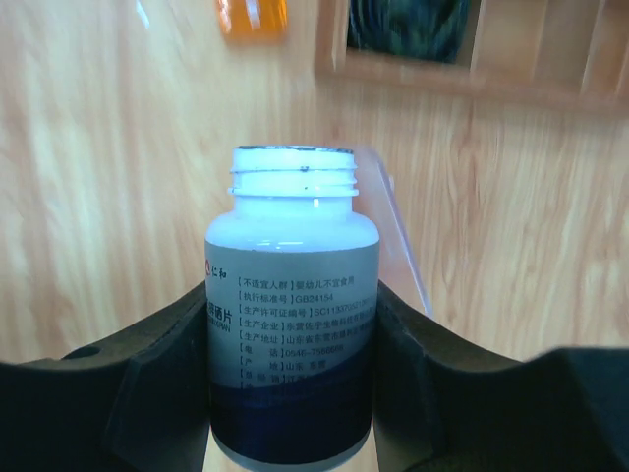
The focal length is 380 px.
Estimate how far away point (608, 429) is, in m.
0.030
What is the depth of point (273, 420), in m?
0.094
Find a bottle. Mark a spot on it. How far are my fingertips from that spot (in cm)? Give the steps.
Where the fingertips would meet: at (294, 284), depth ≈ 14.9 cm
Bottle: at (291, 256), depth ≈ 8.8 cm
Forward = object depth - fingertip depth = 8.8 - 14.9 = -6.1 cm
Right of the fingertips ≈ 0.2 cm
Down from the fingertips ≈ -1.4 cm
Distance = sqrt(forward^2 + right^2 + down^2) = sqrt((-6.1)^2 + 0.2^2 + (-1.4)^2) = 6.3 cm
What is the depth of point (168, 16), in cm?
22.9
